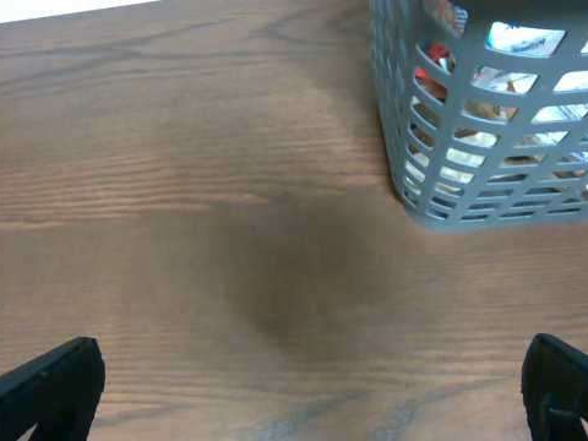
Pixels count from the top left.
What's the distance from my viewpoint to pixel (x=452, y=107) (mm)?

roughly 201 mm

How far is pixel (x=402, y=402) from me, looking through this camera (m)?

roughly 0.31 m

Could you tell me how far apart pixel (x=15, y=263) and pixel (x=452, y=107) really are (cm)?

roughly 42 cm

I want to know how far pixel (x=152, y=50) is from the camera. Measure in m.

roughly 0.52 m

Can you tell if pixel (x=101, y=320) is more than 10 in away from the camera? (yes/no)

yes

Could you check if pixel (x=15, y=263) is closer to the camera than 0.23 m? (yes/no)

no

